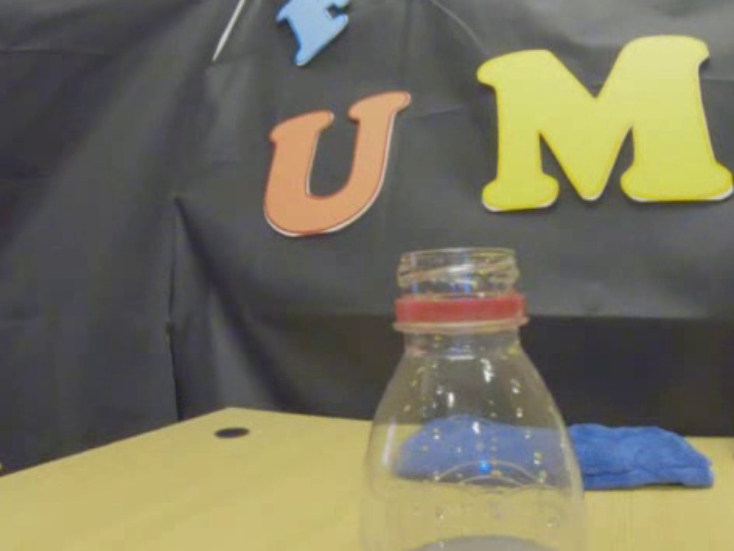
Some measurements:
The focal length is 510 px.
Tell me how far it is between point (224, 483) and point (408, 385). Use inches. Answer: The distance is about 19.1 in.
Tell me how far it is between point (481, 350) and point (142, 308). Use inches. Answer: The distance is about 48.2 in.
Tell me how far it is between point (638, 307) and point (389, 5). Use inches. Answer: The distance is about 37.4 in.
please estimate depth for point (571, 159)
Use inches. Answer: Somewhere near 26.3 in.
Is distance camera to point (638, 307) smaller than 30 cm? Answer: no
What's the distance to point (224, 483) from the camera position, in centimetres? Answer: Roughly 50.3 cm.
